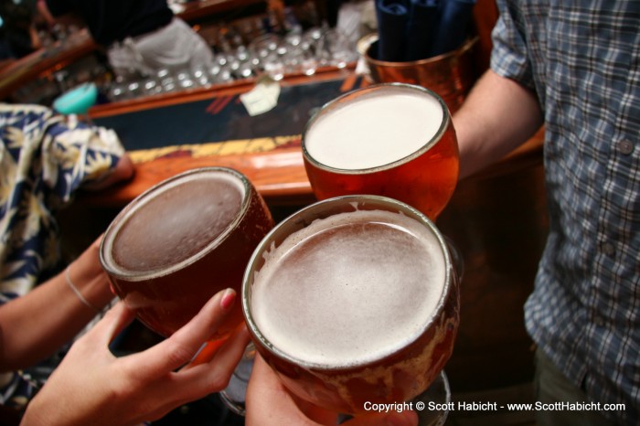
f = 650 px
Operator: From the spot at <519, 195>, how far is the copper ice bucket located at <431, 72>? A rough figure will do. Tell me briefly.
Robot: Just about 13 inches.
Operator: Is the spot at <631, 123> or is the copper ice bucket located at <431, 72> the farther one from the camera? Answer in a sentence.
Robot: The copper ice bucket located at <431, 72> is further away.
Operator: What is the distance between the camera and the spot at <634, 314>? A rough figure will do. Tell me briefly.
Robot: 38 inches.
